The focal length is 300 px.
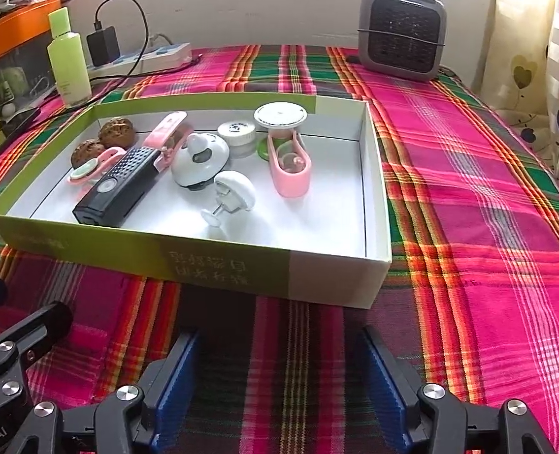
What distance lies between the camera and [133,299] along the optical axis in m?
0.134

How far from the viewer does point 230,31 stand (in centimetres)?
52.5

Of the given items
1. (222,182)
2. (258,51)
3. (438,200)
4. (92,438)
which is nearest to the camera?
(92,438)

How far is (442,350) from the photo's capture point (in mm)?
113

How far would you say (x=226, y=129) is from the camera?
20.3cm

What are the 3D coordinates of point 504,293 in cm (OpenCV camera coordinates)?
(12.5, 3.4, 13.1)

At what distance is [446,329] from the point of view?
0.395ft

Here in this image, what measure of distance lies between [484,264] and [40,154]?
31.5cm

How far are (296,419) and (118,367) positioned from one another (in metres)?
0.080

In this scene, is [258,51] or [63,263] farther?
[258,51]

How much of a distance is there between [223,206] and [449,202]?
0.475ft

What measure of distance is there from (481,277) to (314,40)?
576 millimetres

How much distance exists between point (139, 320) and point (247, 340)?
5.3 centimetres

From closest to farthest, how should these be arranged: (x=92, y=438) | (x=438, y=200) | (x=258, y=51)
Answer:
(x=92, y=438)
(x=438, y=200)
(x=258, y=51)

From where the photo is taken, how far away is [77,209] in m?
0.145

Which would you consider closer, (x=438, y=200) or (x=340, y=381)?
(x=340, y=381)

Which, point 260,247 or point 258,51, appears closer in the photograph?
point 260,247

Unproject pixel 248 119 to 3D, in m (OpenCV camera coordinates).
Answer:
(-0.023, -0.085, 0.226)

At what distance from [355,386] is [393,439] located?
1.62 inches

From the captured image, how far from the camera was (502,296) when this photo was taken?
0.130 meters

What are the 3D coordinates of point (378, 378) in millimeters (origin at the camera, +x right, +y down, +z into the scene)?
(33, 48, 86)

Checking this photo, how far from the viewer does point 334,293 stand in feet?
0.406

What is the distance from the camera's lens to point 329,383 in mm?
107
